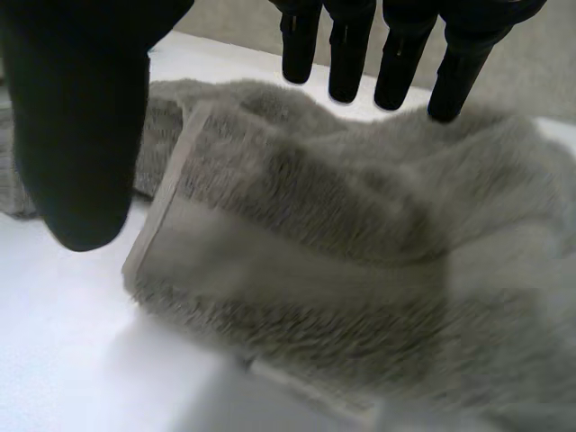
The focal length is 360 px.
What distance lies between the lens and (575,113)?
0.554m

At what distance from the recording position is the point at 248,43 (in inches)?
29.33

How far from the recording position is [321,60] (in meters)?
0.697

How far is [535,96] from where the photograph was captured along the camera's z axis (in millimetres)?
567

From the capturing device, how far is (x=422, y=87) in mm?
636

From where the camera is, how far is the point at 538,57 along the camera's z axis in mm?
542

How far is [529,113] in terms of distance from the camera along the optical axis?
22.96 inches

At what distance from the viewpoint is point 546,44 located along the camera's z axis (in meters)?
0.531

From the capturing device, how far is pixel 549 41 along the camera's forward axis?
20.84 inches
